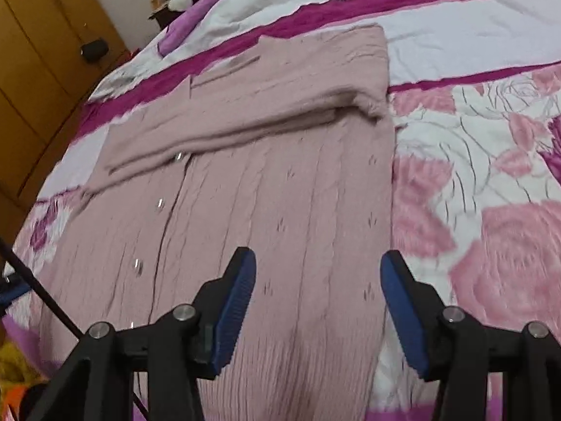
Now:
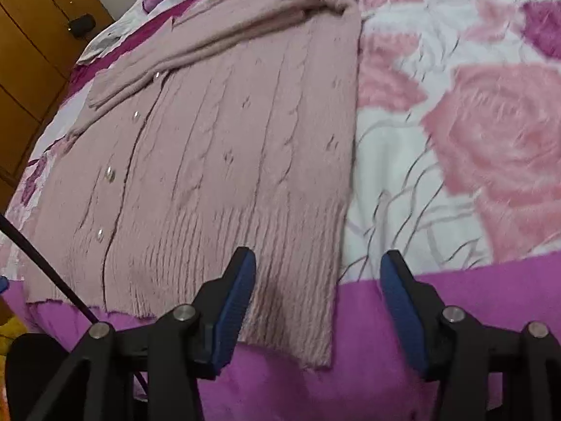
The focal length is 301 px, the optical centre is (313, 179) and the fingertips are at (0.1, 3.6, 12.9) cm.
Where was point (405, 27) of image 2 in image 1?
[438, 149]
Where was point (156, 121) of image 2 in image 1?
[183, 216]
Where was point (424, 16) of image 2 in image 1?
[457, 135]
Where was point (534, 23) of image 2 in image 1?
out of view
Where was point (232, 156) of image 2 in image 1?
[270, 284]
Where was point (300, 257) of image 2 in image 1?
[338, 390]
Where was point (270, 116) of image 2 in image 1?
[307, 247]
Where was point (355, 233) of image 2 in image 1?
[384, 374]
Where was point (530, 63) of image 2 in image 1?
[553, 200]
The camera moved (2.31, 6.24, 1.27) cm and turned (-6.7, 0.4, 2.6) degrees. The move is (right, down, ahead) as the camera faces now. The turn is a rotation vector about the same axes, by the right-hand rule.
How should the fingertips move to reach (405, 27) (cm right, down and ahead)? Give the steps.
Match in image 1: (438, 149)
Lens distortion: too large to triangulate
Depth by eye ≈ 19.9 cm
Right of the camera ≈ 7.0 cm
Down from the camera ≈ -11.5 cm
From the fingertips = (right, down, depth) - fingertips = (7.0, -11.5, 19.9) - (0.1, 3.6, 12.9) = (6.9, -15.1, 7.0) cm
Is that point where the fingertips would close? no
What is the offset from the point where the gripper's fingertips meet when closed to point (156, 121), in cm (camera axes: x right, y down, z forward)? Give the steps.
Match in image 1: (183, 216)
Lens distortion: too large to triangulate
Depth by eye ≈ 24.0 cm
Right of the camera ≈ -14.1 cm
Down from the camera ≈ -5.2 cm
From the fingertips = (right, down, depth) - fingertips = (-14.1, -5.2, 24.0) - (0.1, 3.6, 12.9) = (-14.2, -8.8, 11.1) cm
Is that point where the fingertips would close? no
